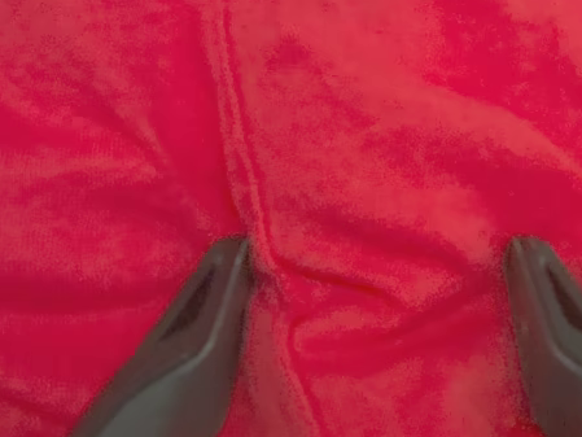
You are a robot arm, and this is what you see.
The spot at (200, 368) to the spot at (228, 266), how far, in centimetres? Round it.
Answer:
Around 2 cm
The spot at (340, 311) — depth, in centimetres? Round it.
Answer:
Around 10 cm
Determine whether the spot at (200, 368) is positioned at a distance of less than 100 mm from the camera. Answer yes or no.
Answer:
Yes
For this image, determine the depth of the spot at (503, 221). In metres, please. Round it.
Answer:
Around 0.10 m
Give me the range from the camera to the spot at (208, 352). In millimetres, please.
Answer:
Around 82 mm
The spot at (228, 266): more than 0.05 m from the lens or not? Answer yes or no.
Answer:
Yes
